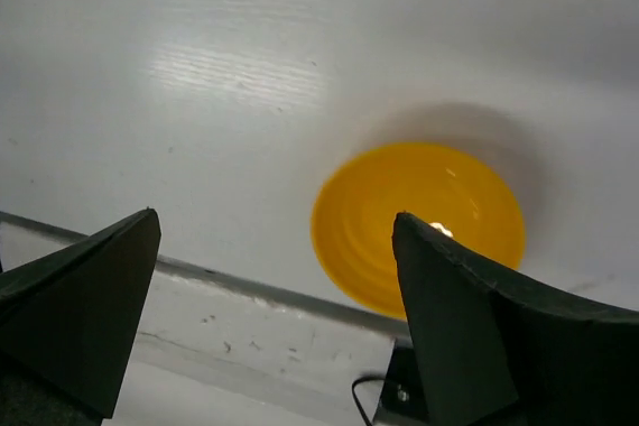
gripper tip distance to the yellow bowl at (x=431, y=181): 17.3 centimeters
